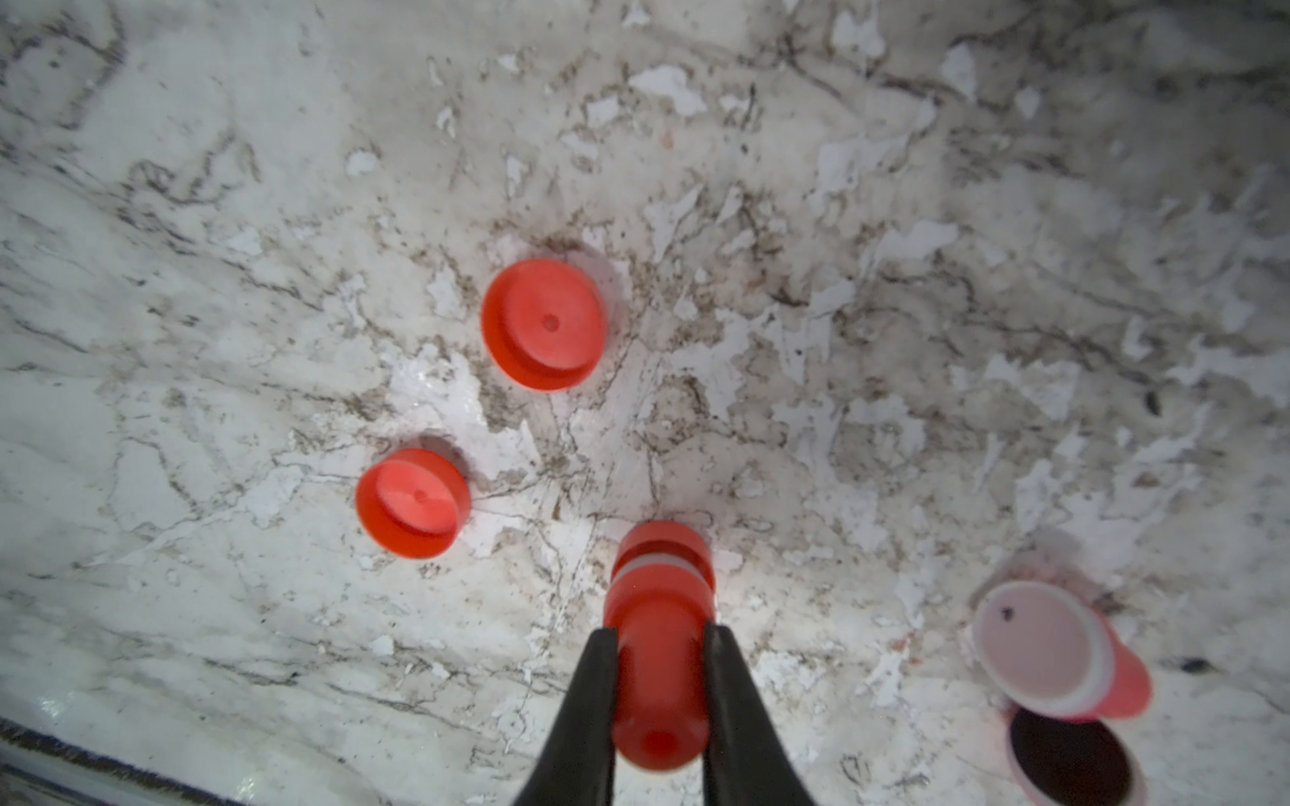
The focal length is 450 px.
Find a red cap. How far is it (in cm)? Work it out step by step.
Position in the image: (544, 306)
Edge pixels: (482, 325), (607, 325)
Apparent span = 607 - 482 = 125 px
Physical span: about 2.7 cm
Depth = focal length * physical span / apparent span = 450 * 2.7 / 125 = 9.7 cm
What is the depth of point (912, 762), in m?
0.14
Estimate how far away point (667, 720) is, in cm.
7.4
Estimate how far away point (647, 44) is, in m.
0.08
